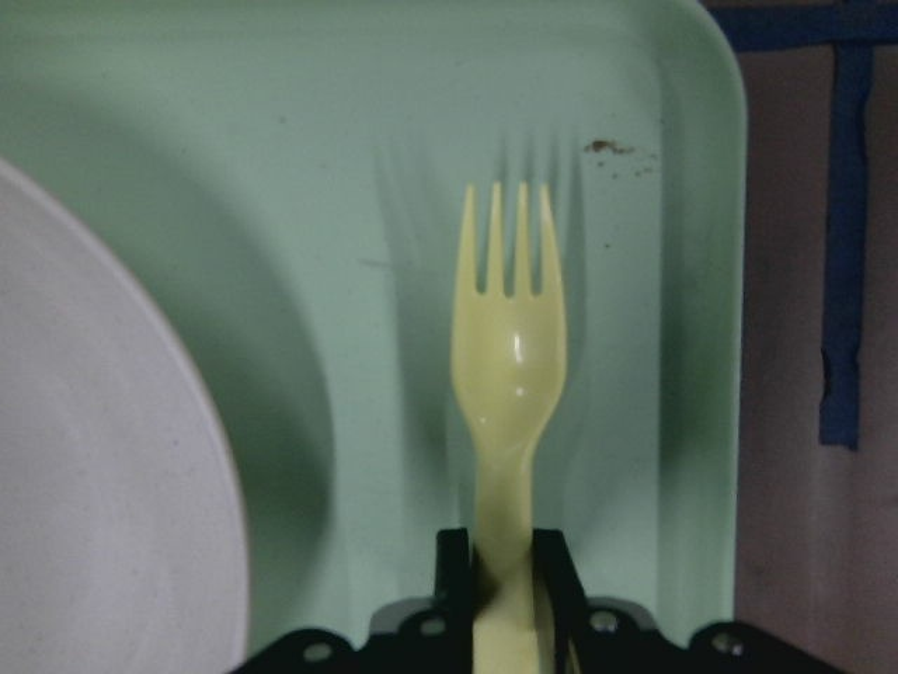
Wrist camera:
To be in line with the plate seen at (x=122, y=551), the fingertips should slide 9.2 cm left.
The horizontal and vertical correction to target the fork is 0.1 cm right and 6.0 cm up.
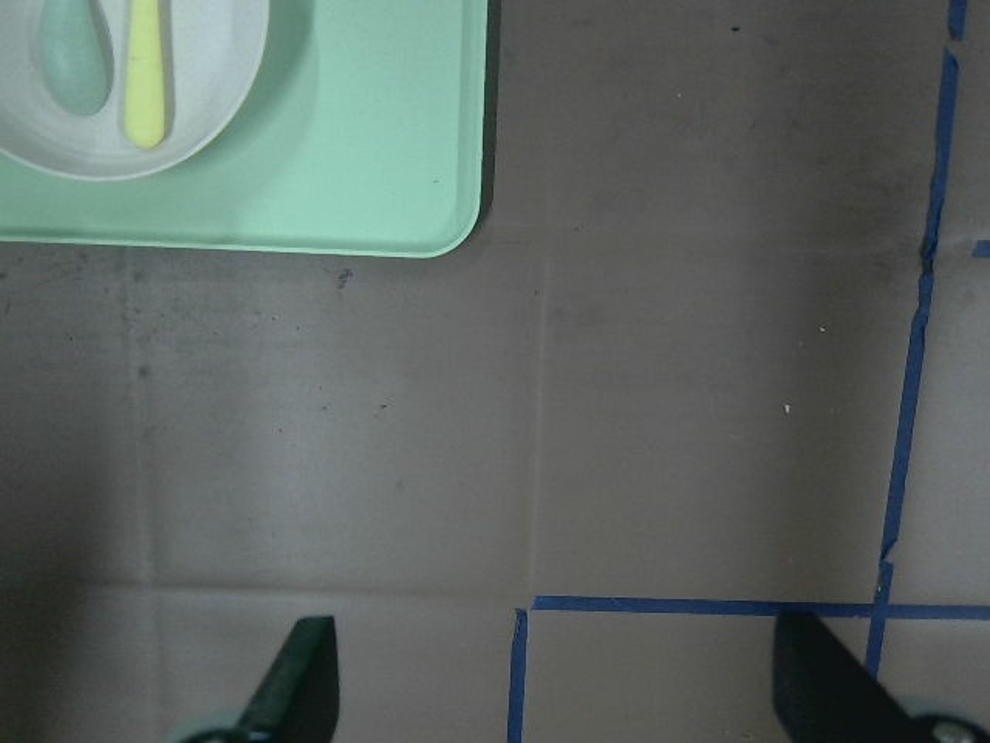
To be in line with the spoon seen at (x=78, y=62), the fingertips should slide 25.5 cm left.
